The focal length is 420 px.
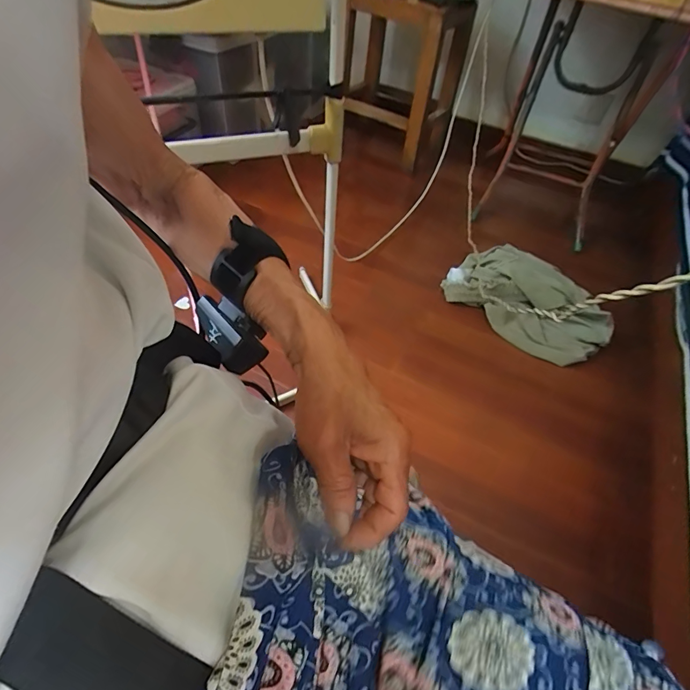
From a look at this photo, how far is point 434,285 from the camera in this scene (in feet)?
3.334

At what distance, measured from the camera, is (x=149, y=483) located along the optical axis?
0.613ft

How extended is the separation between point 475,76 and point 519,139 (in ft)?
0.729

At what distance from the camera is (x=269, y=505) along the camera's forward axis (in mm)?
209

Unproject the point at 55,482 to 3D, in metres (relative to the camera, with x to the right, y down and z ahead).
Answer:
(-0.092, 0.044, 0.132)

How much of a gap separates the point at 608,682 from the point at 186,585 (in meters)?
0.261

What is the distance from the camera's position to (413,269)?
1049mm

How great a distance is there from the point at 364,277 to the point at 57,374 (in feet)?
3.103

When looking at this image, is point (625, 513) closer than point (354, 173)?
Yes

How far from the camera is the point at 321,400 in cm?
23.4

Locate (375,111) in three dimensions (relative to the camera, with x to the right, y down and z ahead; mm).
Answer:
(89, -684, 1221)

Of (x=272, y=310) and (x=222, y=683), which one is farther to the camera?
(x=272, y=310)

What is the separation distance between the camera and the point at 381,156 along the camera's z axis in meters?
1.276

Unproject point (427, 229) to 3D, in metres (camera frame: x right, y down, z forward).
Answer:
(0.232, -0.322, 1.165)

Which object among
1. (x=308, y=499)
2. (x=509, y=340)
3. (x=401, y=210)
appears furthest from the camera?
(x=401, y=210)

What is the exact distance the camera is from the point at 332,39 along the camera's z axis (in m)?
0.518

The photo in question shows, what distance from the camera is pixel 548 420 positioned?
788 millimetres

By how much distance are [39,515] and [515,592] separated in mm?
282

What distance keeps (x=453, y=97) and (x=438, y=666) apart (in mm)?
1341

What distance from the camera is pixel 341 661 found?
0.235 m

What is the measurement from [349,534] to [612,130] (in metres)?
1.179

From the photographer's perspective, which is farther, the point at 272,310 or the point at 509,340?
the point at 509,340

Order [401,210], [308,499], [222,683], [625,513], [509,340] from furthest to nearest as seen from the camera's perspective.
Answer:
[401,210], [509,340], [625,513], [308,499], [222,683]
